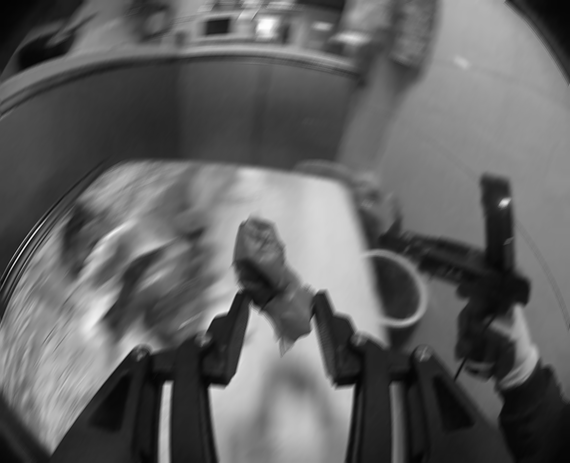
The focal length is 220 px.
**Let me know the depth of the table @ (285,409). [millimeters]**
151mm

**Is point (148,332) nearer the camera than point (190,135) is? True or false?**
True

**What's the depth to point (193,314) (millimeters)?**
188mm

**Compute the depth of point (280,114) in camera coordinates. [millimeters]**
966mm

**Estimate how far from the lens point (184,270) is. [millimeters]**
222mm

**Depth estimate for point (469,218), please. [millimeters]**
379mm

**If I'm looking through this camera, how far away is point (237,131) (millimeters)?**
1037mm

